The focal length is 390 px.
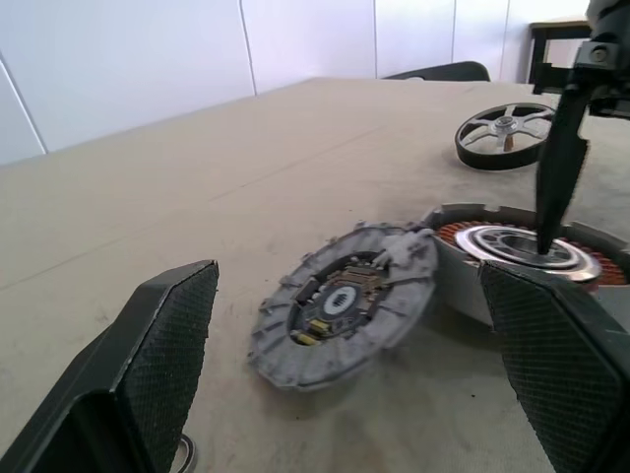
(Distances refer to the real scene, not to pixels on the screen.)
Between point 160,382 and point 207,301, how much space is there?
2.9 cm

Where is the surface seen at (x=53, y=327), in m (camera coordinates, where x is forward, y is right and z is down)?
(0.221, -0.151, 0.051)

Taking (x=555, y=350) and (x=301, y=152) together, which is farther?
(x=301, y=152)

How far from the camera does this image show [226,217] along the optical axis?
0.315 meters

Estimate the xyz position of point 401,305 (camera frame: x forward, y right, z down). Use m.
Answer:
(0.145, 0.032, 0.025)

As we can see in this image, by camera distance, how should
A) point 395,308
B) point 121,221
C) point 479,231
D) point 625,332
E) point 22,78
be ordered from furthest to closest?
point 22,78
point 121,221
point 479,231
point 395,308
point 625,332

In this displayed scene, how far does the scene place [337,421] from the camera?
145 millimetres

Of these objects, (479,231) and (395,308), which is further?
(479,231)

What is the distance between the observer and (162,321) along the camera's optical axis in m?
0.070

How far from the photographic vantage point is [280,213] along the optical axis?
0.310 m

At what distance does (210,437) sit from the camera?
0.480ft

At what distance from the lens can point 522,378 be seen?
8.2 cm

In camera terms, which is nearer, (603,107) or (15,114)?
(603,107)

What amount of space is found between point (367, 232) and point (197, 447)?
118 millimetres

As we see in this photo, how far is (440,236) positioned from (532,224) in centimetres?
5.1

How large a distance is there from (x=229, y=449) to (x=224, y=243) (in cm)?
15.9

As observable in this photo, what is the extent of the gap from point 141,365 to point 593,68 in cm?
18.9

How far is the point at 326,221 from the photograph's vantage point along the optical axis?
0.950 feet

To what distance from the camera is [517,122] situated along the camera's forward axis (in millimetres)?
311

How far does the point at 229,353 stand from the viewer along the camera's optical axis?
7.33 inches

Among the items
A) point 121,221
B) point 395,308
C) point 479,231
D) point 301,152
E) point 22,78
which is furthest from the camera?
point 22,78

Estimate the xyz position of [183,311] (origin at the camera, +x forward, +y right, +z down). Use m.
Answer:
(0.079, -0.027, 0.015)

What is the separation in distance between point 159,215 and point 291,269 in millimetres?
161
